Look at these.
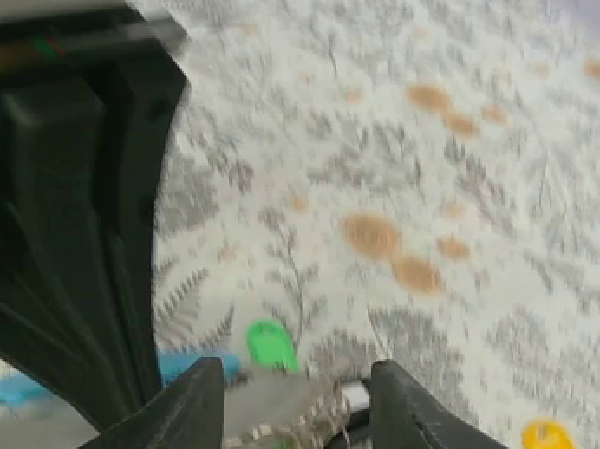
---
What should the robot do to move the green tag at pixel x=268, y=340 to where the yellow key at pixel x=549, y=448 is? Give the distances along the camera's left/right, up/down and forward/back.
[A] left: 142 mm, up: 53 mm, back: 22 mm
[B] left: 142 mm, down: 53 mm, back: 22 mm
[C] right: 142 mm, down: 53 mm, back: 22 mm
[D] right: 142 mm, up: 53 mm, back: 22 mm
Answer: [C]
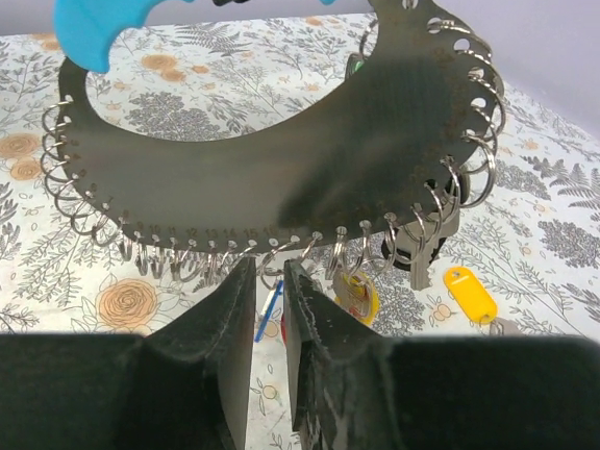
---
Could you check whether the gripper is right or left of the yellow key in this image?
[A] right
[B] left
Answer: [B]
